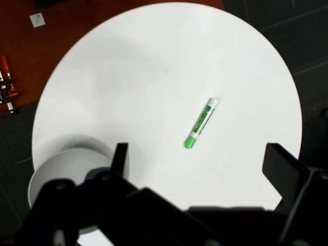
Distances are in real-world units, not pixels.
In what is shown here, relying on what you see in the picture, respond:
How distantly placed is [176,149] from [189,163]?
46mm

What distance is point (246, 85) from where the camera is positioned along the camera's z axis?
53.6cm

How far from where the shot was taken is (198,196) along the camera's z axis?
58.3 centimetres

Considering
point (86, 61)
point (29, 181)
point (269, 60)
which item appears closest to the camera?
point (86, 61)

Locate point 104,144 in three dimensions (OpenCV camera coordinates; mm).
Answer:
(-123, 45, 510)

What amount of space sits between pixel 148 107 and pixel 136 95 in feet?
0.12

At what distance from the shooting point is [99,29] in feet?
1.53

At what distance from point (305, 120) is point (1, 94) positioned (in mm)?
1626

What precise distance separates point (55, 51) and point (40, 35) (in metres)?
0.09

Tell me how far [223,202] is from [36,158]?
0.42 meters

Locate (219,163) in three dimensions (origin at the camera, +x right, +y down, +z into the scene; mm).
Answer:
(122, 91, 570)

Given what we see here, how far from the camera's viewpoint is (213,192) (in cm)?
58.8

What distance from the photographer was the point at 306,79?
1.48 metres

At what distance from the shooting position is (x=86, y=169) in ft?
1.67

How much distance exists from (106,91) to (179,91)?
148 mm

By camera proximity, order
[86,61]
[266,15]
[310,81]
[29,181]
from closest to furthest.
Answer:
[86,61]
[29,181]
[266,15]
[310,81]

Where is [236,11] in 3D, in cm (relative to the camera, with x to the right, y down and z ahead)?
(36.1, -56.6, 129.6)

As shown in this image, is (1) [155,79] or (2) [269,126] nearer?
(1) [155,79]

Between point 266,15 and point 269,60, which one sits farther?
point 266,15

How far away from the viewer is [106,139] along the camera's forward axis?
509 millimetres

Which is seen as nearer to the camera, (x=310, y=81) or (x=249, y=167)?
(x=249, y=167)

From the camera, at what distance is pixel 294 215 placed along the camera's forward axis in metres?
0.09

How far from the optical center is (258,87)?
0.54m
